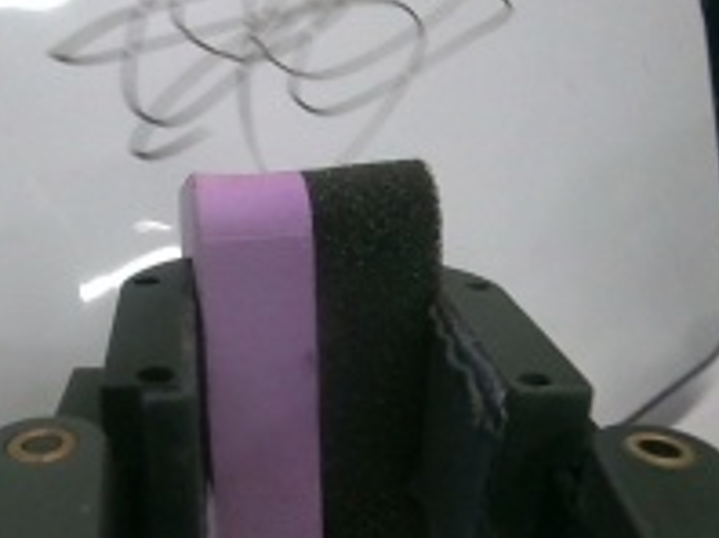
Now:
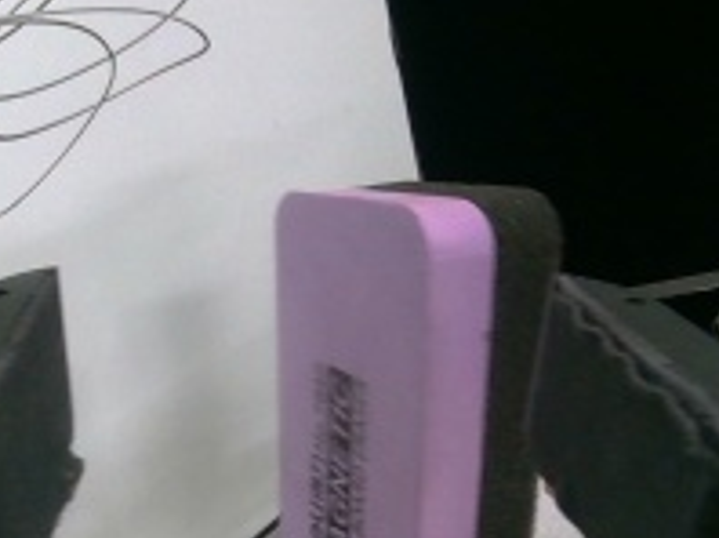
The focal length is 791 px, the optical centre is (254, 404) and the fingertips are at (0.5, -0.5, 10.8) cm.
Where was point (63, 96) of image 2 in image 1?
[377, 70]
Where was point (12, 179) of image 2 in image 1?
[332, 151]
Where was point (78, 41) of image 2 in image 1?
[393, 16]
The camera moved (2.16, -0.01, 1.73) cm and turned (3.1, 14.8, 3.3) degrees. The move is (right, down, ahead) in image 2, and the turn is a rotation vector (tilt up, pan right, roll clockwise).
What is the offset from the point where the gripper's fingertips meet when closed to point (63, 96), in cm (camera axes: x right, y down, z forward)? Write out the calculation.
Match in image 1: (377, 70)
Lens distortion: small
With the camera's turn undone = (377, 70) rotated by (-3.1, -14.8, -3.3) degrees = (153, 120)
Shift in x = 153 − 63 = 90 px
Pixels from centre = 153 − 254 = -101 px
Depth = (focal length × move right − pixels from centre × move ahead) / shift = (791 × 2.16 − (-101) × 1.73) / 90 = (1708.56 − (-174.73)) / 90 = 1883.29 / 90 = 20.9 cm
Right of the camera = (x − centre x) × depth / focal length = (63 − 254) × 20.9 / 791 = -5.0 cm
Down from the camera = (y − centre y) × depth / focal length = (96 − 404) × 20.9 / 791 = -8.1 cm
Offset = (right, down, depth) − fingertips = (-5.0, -8.1, 20.9) − (0.5, -0.5, 10.8) = (-5.5, -7.6, 10.1) cm
Is that point where the fingertips would close? no
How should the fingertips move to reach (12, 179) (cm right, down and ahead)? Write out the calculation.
Match in image 1: (332, 151)
Lens distortion: small
With the camera's turn undone = (332, 151) rotated by (-3.1, -14.8, -3.3) degrees = (113, 197)
Shift in x = 113 − 12 = 101 px
Pixels from centre = 113 − 254 = -141 px
Depth = (focal length × move right − pixels from centre × move ahead) / shift = (791 × 2.16 − (-141) × 1.73) / 101 = (1708.56 − (-243.93)) / 101 = 1952.49 / 101 = 19.3 cm
Right of the camera = (x − centre x) × depth / focal length = (12 − 254) × 19.3 / 791 = -5.9 cm
Down from the camera = (y − centre y) × depth / focal length = (179 − 404) × 19.3 / 791 = -5.5 cm
Offset = (right, down, depth) − fingertips = (-5.9, -5.5, 19.3) − (0.5, -0.5, 10.8) = (-6.4, -5.0, 8.5) cm
Is that point where the fingertips would close? no
